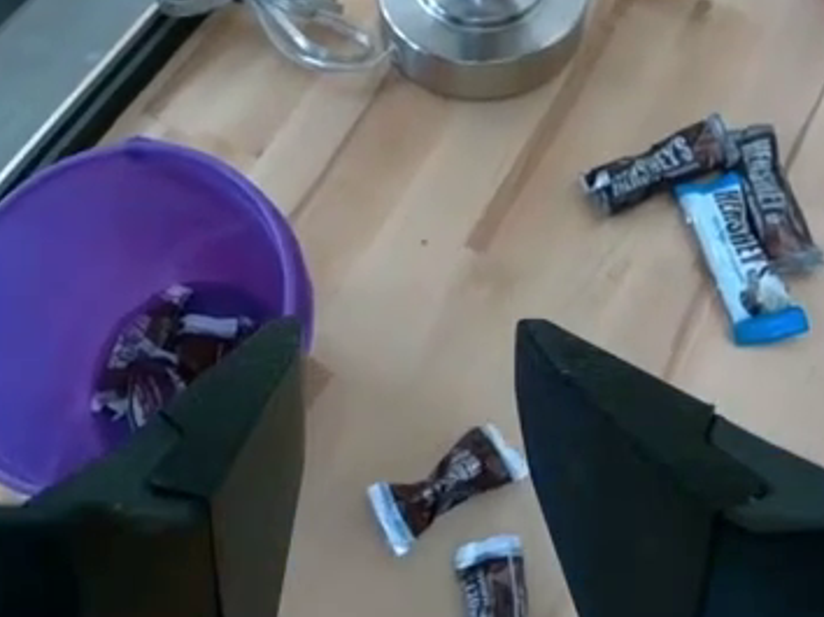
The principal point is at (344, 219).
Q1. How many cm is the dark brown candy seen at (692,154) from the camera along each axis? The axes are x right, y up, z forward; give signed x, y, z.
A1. (18.7, 3.4, 40.2)

